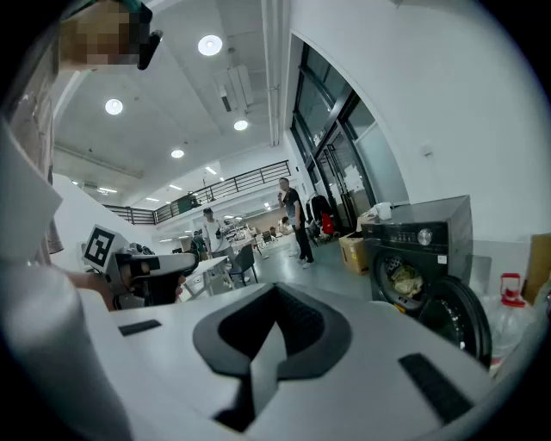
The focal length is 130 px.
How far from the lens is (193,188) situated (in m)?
5.898

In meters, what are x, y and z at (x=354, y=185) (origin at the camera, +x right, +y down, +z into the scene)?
(1.697, -0.695, 2.477)

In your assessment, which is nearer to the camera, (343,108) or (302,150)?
(343,108)

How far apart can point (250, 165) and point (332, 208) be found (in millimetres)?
4303

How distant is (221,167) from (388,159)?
252.55 inches

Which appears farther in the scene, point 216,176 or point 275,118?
point 216,176

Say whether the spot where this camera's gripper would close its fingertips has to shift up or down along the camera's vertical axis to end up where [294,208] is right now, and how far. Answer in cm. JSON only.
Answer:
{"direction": "up", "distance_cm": 23.3}

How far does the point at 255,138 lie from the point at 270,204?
128.80 inches

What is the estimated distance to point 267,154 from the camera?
5.988 meters

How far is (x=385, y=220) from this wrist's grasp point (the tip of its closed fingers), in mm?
807

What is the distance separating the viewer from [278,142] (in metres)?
6.027

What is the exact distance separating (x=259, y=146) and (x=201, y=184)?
11.555 feet

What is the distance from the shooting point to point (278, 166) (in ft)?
19.373

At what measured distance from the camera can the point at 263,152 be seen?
599.5cm

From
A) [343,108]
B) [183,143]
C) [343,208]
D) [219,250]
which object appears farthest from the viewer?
[183,143]

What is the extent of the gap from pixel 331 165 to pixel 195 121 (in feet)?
16.675

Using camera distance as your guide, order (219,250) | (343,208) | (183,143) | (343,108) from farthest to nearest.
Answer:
(183,143) > (343,208) > (219,250) > (343,108)

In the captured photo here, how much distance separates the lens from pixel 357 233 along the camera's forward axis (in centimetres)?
179.4

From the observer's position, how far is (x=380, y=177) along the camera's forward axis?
1697mm

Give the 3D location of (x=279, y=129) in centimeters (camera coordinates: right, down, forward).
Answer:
(19.4, -399.6, 517.9)

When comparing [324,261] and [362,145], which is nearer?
[362,145]

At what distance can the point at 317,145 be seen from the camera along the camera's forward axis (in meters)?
3.247

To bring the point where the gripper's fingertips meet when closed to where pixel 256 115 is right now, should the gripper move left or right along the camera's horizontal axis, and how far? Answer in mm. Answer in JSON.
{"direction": "left", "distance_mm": 770}

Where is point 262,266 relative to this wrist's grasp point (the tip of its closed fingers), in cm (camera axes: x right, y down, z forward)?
(-35.7, 131.4, 339.0)

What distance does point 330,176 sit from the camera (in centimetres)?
344.7

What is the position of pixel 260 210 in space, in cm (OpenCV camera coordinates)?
(-68.9, -35.0, 602.6)

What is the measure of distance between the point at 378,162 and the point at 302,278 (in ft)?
7.611
